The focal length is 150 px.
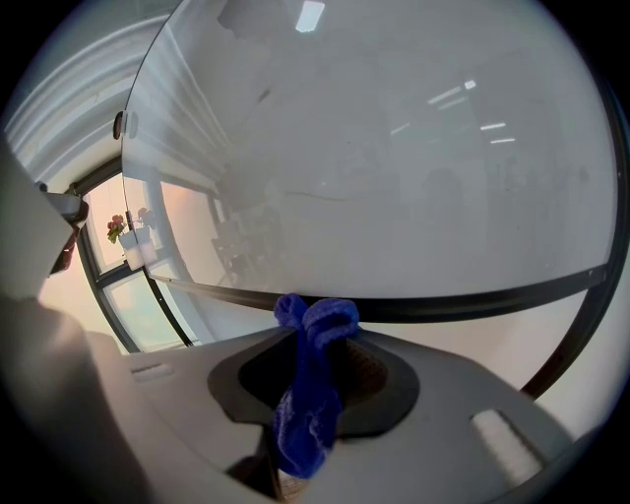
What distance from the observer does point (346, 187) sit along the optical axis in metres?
0.072

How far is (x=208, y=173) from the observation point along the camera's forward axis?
10.8 cm

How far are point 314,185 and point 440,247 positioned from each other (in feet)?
0.250

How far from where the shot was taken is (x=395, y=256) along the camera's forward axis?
0.076 meters

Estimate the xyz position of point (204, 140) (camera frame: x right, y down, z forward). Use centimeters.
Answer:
(-10.1, -10.1, 9.7)

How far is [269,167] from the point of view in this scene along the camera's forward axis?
0.086 metres

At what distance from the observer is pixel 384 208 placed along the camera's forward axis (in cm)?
7.0

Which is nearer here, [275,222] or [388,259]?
[388,259]

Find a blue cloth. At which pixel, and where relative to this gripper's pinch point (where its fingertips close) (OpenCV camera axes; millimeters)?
(313,385), offset (5, 41, -23)

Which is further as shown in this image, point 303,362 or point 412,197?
point 303,362

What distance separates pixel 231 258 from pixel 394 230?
15.1 cm

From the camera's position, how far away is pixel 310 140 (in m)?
0.070

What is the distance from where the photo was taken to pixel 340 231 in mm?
84

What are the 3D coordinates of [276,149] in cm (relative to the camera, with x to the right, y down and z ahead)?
(-2.4, -6.3, 7.9)

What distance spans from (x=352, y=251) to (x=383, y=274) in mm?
23

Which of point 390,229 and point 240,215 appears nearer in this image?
point 390,229

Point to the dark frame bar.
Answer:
(463, 301)

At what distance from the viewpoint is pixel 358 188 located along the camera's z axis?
0.070 m

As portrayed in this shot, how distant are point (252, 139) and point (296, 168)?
0.042m
